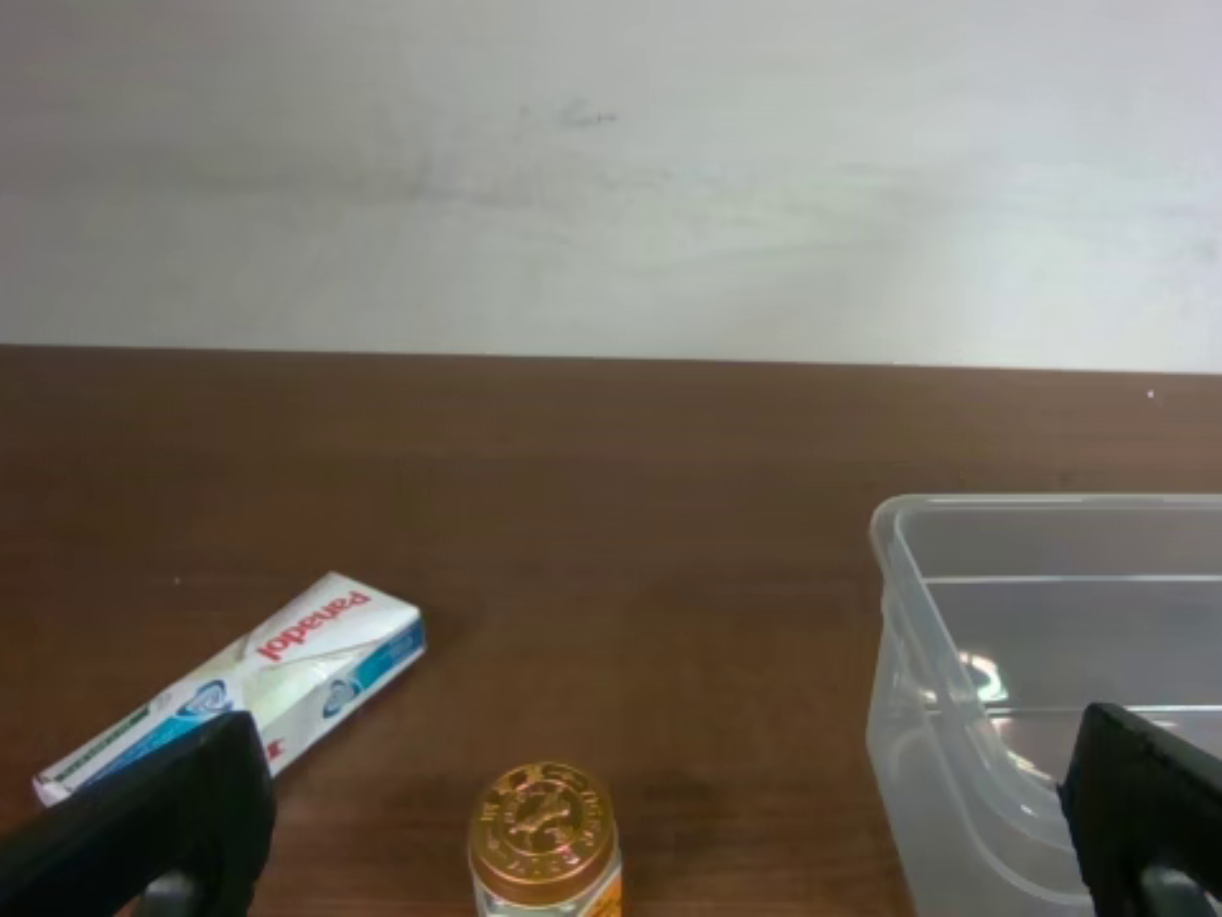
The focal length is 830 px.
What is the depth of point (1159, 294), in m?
0.634
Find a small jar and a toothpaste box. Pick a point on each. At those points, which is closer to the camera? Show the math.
Small jar: at (548, 864), depth ≈ 21.5 cm
Toothpaste box: at (332, 648), depth ≈ 31.2 cm
Compare the depths: 21.5 < 31.2
Answer: small jar
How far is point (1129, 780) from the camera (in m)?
0.083
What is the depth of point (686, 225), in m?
0.601
